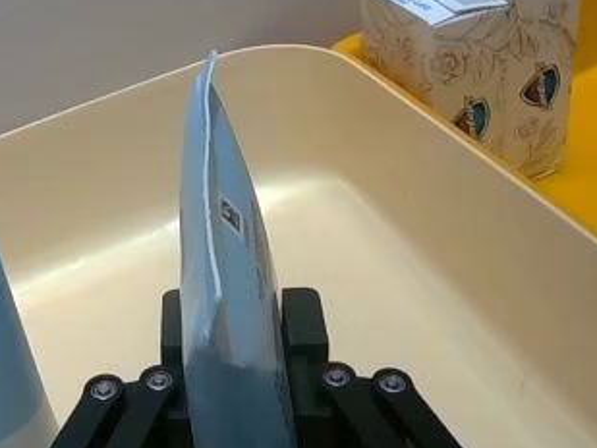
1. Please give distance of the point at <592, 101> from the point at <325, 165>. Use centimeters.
Just about 14.8 centimeters.
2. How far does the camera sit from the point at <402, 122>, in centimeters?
31.4 centimeters or so.
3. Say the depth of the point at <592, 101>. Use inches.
I'd say 16.4 inches.
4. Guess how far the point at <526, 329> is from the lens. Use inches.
The camera is 11.0 inches from the point at <526, 329>.
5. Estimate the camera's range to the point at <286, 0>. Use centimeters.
36.5 centimeters, roughly.
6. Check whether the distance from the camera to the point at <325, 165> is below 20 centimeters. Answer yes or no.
no
